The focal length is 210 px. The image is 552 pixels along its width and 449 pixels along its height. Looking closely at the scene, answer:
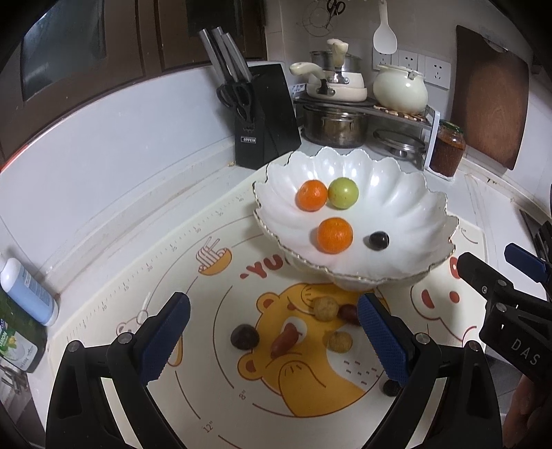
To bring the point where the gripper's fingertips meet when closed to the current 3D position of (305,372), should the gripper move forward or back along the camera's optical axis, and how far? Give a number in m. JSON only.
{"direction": "forward", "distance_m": 0.040}

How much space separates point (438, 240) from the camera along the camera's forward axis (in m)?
0.216

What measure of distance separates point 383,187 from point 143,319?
16.79 inches

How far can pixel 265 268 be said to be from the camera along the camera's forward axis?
26.5cm

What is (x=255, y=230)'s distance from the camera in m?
0.317

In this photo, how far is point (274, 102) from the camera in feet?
1.234

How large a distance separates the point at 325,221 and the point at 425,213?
0.174 meters

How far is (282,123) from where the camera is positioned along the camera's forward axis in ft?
1.402

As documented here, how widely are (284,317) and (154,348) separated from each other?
166 mm

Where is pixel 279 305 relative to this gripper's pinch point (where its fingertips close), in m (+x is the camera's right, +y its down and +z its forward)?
(0.007, 0.044, 0.096)

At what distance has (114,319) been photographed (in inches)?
8.28

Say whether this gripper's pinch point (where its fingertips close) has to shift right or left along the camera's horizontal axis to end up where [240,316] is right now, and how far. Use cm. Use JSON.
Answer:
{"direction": "left", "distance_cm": 3.6}

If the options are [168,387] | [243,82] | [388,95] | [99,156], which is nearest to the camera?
[168,387]

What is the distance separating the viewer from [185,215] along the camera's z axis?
358 millimetres

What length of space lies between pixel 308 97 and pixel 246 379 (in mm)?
636

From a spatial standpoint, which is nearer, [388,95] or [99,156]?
[99,156]

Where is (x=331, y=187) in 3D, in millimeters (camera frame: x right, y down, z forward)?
(86, -71, 305)

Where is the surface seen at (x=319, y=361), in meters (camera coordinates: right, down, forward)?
(0.044, 0.123, 0.176)

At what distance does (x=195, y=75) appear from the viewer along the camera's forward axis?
1.054 ft

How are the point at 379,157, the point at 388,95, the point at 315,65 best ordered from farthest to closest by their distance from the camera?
the point at 379,157
the point at 388,95
the point at 315,65

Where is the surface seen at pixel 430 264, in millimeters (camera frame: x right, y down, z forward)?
(165, 31, 177)

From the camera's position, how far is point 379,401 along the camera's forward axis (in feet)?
0.444

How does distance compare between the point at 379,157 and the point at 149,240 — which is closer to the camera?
the point at 149,240

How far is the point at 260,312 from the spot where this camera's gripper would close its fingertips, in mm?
105

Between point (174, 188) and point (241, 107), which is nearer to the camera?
point (241, 107)

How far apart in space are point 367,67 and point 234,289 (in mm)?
734

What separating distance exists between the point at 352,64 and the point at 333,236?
48.9 cm
